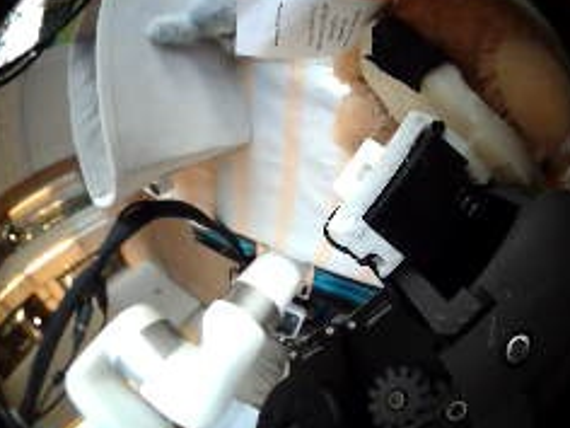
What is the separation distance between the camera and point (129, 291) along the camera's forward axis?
2.868m

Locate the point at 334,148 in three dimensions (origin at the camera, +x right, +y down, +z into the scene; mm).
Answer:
(52, -67, 183)

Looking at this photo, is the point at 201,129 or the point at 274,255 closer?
the point at 201,129

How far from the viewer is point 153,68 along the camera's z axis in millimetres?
99

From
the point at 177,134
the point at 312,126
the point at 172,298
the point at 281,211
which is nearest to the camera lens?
the point at 177,134

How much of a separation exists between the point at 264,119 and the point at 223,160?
0.092 metres

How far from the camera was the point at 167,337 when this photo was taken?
6.82 inches

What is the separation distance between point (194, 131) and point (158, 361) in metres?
0.260

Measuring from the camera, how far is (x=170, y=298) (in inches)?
116.36

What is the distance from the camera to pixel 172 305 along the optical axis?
2.836 meters

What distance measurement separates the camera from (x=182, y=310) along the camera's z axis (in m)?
2.798

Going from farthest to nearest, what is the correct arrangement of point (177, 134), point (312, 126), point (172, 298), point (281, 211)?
point (172, 298), point (281, 211), point (312, 126), point (177, 134)

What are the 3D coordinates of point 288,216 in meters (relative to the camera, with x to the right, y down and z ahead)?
(0.005, 0.003, 0.247)

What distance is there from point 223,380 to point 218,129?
281 mm

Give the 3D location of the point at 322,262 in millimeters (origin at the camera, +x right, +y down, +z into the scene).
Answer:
(54, 69, 256)

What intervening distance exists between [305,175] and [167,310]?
3.778m

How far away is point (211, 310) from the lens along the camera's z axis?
22.5cm

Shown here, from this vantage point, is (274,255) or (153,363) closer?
(153,363)

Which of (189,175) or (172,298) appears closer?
(189,175)

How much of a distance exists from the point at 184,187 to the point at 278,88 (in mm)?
257

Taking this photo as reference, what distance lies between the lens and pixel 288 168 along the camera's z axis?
0.708 ft

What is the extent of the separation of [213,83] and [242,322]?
0.280 metres

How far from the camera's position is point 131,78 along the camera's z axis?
0.086 meters
